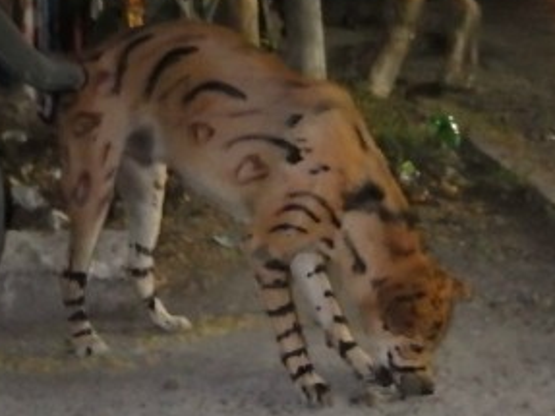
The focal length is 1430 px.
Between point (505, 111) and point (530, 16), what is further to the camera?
point (530, 16)

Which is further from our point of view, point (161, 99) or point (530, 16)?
point (530, 16)

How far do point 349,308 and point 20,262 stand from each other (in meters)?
1.42

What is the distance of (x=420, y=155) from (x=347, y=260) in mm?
3004

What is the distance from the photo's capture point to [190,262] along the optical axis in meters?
5.88

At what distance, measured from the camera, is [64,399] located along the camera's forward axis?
14.3 ft

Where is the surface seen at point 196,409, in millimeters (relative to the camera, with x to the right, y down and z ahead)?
(-243, 602, 4269)

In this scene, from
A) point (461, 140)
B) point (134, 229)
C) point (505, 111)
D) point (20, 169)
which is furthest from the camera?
point (505, 111)

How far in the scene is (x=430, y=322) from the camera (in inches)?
171

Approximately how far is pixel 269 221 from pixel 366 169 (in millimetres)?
354

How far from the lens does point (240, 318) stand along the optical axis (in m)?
5.20

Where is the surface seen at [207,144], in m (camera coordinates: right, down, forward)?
(-0.22, -0.20, 4.52)

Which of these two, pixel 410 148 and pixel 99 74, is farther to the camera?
pixel 410 148

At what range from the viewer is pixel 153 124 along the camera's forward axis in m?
4.70

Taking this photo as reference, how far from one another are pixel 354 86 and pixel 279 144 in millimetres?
5355

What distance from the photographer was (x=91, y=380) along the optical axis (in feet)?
14.9

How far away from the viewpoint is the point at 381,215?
4.40 meters

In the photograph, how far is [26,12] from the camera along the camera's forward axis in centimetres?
874

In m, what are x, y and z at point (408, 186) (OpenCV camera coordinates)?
(0.64, -0.10, 6.99)

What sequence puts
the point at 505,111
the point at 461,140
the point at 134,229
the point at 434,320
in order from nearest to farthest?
the point at 434,320 → the point at 134,229 → the point at 461,140 → the point at 505,111

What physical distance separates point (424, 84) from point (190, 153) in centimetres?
618

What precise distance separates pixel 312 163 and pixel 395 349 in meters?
0.62

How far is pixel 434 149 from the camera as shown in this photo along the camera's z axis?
745 centimetres
